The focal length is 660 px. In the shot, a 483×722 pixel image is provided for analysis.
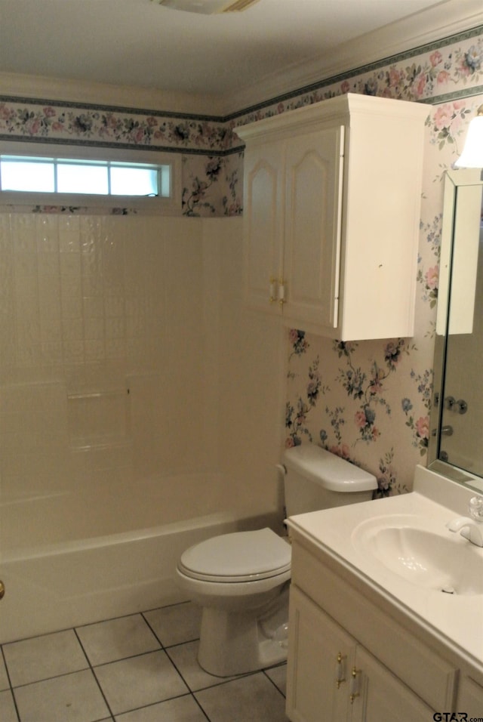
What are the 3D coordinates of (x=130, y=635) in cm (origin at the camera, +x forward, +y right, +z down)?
(269, -46, 113)

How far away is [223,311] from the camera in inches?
137

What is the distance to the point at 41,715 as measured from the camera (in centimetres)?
223

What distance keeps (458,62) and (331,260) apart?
681mm

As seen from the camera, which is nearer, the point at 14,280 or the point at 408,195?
the point at 408,195

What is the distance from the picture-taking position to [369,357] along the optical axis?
94.0 inches

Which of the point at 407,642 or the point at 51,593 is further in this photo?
the point at 51,593

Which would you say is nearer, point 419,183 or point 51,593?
point 419,183

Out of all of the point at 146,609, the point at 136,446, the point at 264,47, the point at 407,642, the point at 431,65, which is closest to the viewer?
the point at 407,642

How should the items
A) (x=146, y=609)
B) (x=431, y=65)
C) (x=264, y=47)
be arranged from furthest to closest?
(x=146, y=609) > (x=264, y=47) > (x=431, y=65)

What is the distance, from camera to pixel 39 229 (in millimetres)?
3102

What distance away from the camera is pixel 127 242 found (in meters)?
3.28

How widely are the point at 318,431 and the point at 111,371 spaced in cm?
119

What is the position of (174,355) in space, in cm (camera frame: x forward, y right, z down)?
(351, -36, -3)

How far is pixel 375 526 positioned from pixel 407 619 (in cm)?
46

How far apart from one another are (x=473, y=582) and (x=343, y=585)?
35cm

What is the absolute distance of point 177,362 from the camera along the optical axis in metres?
3.52

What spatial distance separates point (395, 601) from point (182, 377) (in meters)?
2.18

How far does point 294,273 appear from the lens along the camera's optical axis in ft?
7.44

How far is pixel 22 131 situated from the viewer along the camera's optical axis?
301cm

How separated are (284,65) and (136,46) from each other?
60 centimetres

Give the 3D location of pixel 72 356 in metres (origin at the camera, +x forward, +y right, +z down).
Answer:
(3.25, -0.84, -0.02)

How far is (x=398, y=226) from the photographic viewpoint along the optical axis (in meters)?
2.07
